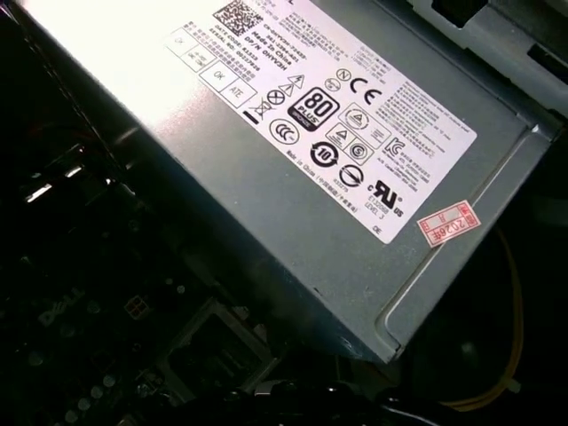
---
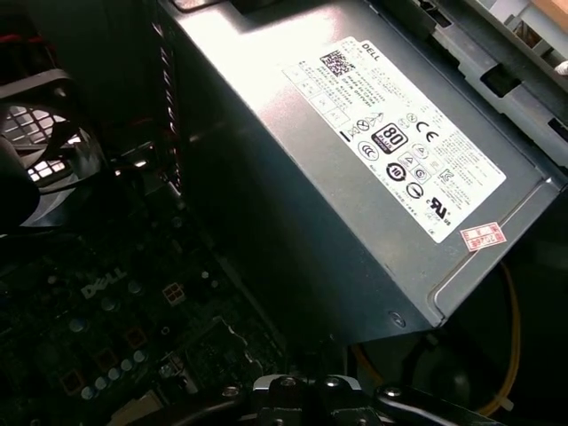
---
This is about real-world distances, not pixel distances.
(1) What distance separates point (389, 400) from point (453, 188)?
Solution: 6.8 cm
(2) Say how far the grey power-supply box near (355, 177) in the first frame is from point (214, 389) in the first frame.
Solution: 15.9 cm
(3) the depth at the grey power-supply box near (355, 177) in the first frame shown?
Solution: 8.4 cm
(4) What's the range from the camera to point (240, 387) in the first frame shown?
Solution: 19.3 cm
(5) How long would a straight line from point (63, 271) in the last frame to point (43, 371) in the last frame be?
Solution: 5.5 cm
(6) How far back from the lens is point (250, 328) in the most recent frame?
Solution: 22.0 cm
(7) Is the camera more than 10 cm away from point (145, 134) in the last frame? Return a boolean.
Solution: true
